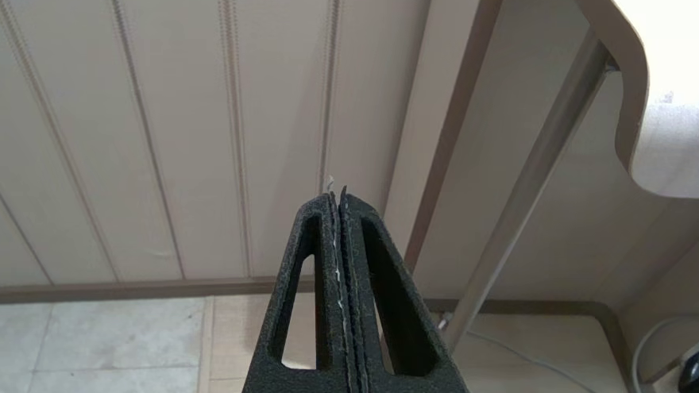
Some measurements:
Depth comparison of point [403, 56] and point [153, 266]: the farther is point [153, 266].
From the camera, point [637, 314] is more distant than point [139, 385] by 14.9 centimetres.
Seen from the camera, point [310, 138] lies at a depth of 76.2 centimetres.
